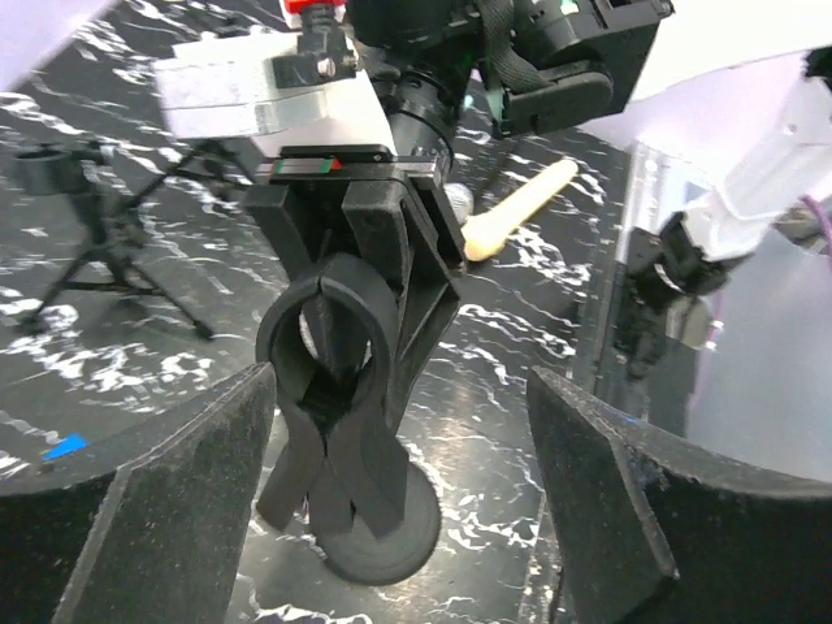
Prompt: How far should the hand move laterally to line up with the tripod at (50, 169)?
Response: left 22 cm

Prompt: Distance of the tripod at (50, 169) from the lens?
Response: 31 cm

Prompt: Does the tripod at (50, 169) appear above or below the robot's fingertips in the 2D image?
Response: above

